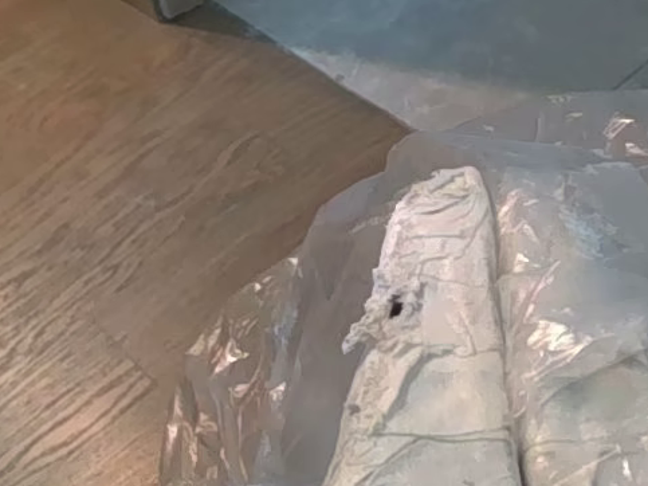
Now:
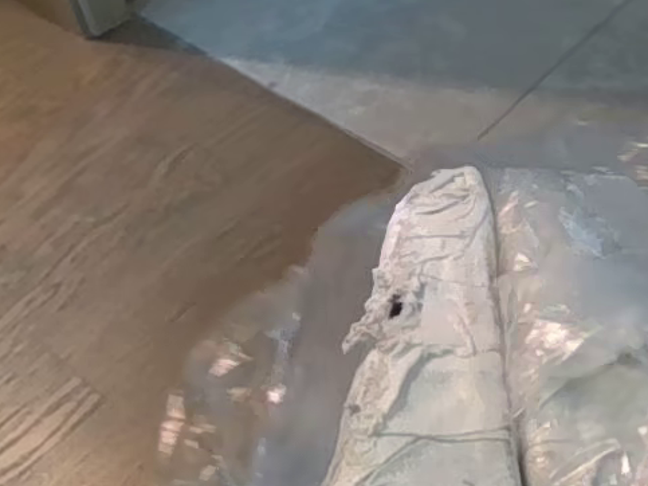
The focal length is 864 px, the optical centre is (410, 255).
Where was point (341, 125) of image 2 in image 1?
[407, 123]
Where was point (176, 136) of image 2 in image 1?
[242, 124]
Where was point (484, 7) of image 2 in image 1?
[560, 10]
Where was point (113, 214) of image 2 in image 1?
[175, 198]
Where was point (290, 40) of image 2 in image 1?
[361, 34]
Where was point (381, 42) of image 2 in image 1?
[453, 40]
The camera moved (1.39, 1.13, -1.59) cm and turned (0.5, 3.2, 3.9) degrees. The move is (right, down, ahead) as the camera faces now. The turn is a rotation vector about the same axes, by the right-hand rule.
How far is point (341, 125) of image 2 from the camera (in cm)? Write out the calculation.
Match in image 1: (407, 123)
Lens distortion: small
Corrected for the turn = (407, 123) rotated by (-0.5, -3.2, -3.9) degrees = (350, 133)
Parallax in x = 350 - 341 = 9 px, too small to triangulate
Depth ≈ 113.7 cm
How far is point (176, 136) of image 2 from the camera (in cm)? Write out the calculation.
Match in image 1: (242, 124)
Lens distortion: small
Corrected for the turn = (242, 124) rotated by (-0.5, -3.2, -3.9) degrees = (183, 144)
Parallax in y = 144 - 136 = 8 px, too small to triangulate
Depth ≈ 113.2 cm
